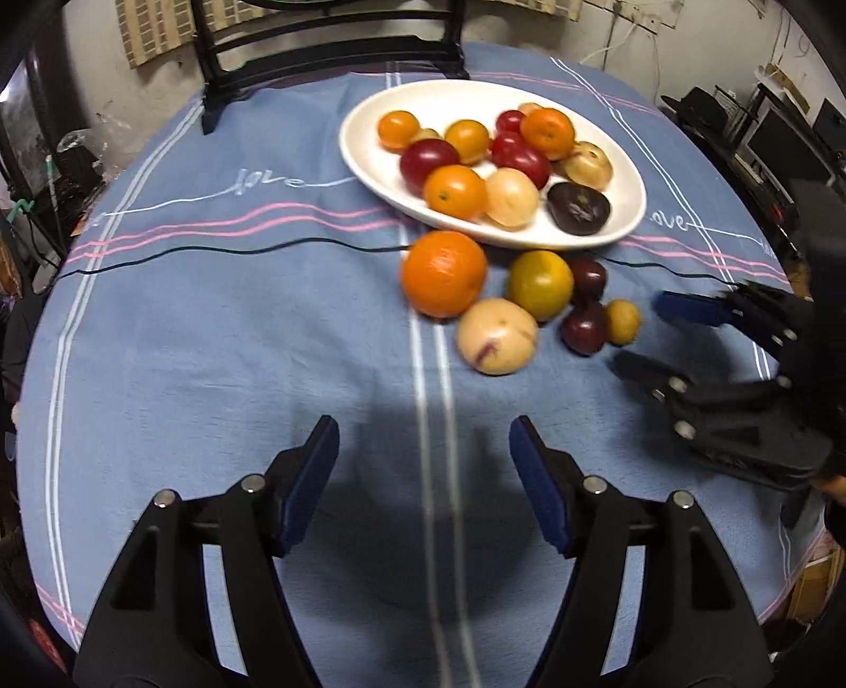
**Question:** Distance from the dark purple fruit at (582, 331) to the white plate at (439, 101)?
(A) 457 mm
(B) 271 mm
**Answer:** B

**Question:** For a two-finger grasp, how wide is the orange at (444, 268)?
(A) 13 mm
(B) 76 mm
(C) 23 mm
(D) 42 mm
**Answer:** D

**Question:** I'm trying to tell which is farther from the camera, the dark purple fruit at (582, 331) or the white plate.
(A) the white plate
(B) the dark purple fruit
**Answer:** A

